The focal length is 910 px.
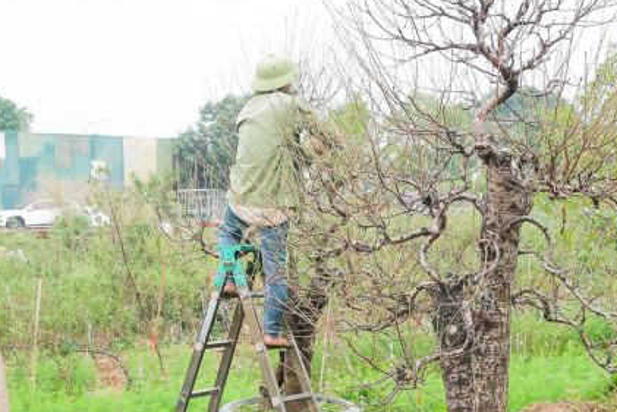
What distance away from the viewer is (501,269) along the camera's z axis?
3.75 m

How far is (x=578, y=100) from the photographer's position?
3.97 metres

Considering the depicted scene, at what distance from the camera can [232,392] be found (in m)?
7.36

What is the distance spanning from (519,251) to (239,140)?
6.96ft

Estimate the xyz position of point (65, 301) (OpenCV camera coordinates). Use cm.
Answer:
(-265, 105, 1004)

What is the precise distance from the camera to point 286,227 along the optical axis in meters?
5.31

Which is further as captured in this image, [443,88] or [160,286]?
[160,286]

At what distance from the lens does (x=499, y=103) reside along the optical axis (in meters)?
3.76

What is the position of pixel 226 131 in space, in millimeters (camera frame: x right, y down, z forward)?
(-540, -494, 6087)

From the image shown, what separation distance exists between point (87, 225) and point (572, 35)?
975 cm

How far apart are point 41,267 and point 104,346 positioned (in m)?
1.93

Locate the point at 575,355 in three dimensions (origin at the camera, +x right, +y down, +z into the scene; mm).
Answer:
(2532, 1418, 8464)

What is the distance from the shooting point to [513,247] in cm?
373

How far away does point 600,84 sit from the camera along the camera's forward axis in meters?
3.88

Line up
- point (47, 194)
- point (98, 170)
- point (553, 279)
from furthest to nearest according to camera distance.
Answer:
point (47, 194), point (98, 170), point (553, 279)

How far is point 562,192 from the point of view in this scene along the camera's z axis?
12.5ft

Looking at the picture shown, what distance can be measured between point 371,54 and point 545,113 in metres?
0.84

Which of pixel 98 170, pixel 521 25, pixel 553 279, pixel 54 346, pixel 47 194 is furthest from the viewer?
pixel 47 194

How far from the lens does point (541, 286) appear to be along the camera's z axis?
16.9 ft

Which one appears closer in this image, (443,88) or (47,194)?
(443,88)

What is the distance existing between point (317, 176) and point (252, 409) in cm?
178

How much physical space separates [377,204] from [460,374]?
0.88m
